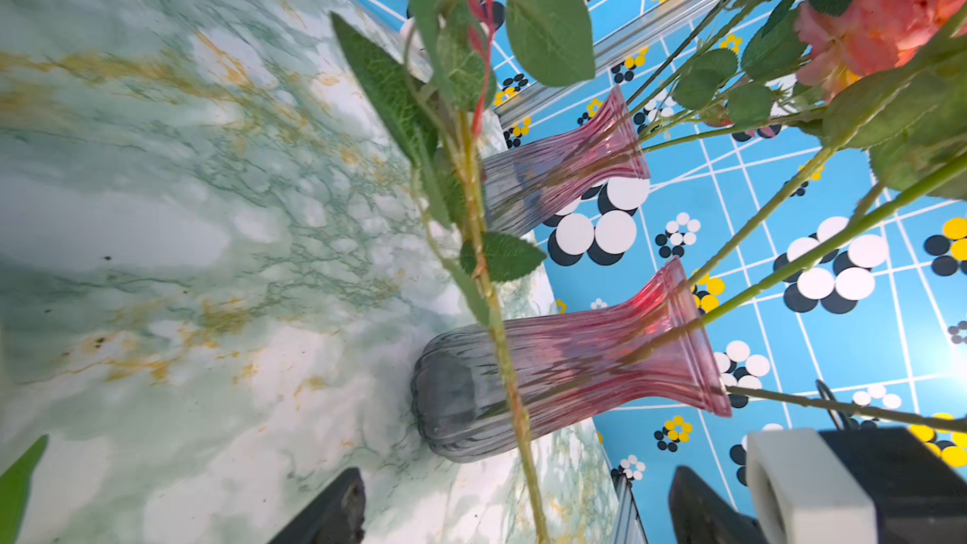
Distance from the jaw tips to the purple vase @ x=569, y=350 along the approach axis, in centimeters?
~14.1 cm.

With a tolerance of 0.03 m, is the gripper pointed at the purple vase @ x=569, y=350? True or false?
False.

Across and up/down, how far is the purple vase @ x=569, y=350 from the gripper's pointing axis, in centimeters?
Right by 4.2 cm, then down by 6.4 cm.

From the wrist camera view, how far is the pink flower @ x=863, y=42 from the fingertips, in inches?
~11.8 in.

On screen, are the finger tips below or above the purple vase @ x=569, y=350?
Below.

